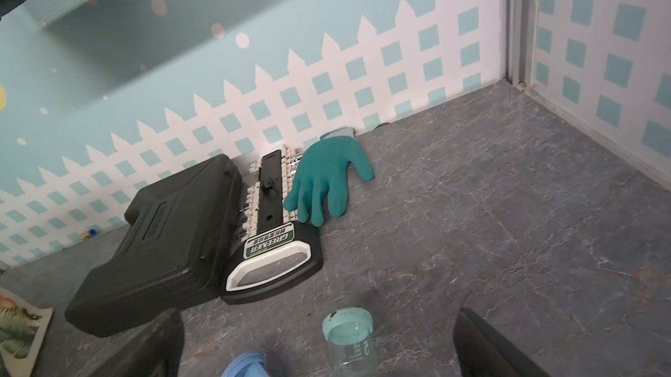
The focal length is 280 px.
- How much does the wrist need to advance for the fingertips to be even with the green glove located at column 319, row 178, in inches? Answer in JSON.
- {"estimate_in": 11.6}
